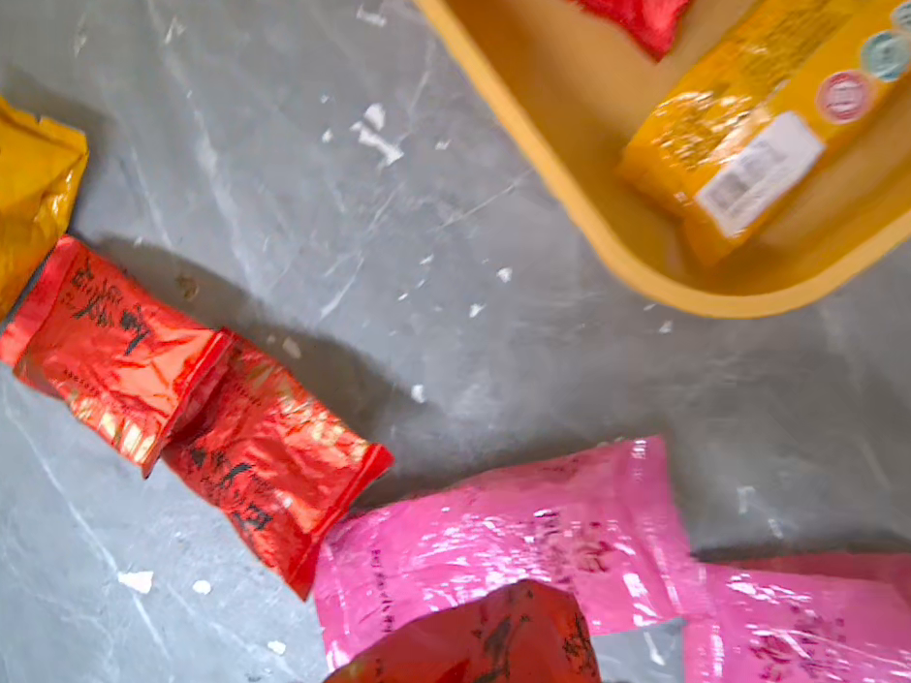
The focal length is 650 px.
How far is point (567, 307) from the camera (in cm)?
25.6
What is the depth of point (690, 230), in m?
0.240
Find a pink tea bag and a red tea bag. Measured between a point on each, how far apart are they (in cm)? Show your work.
Pink tea bag: pixel (572, 522), depth ≈ 21.0 cm
Red tea bag: pixel (93, 345), depth ≈ 24.1 cm
Gap across the image ≈ 17.9 cm
Depth gap = 24.1 - 21.0 = 3.1 cm
Total distance = √(gap across the image² + depth gap²) = √(17.9² + 3.1²) = 18.2 cm
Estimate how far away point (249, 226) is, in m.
0.271
